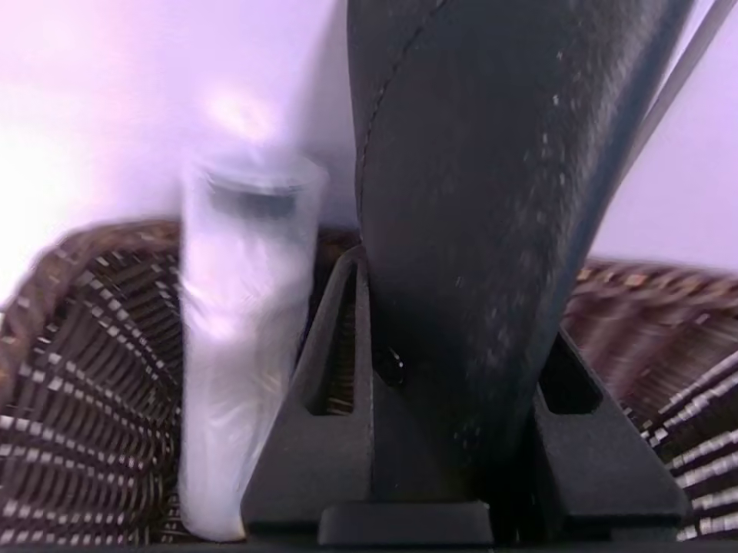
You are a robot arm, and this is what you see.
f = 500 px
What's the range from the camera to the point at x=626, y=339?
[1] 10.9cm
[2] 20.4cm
[2]
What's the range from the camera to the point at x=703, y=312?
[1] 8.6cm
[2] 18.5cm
[2]
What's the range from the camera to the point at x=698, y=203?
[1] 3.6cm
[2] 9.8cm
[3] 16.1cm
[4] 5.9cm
[3]
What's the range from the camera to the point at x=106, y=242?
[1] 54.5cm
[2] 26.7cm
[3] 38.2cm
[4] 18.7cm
[4]
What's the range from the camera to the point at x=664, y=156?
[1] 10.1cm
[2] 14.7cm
[2]
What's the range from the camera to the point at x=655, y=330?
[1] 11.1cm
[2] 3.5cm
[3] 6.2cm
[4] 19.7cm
[4]
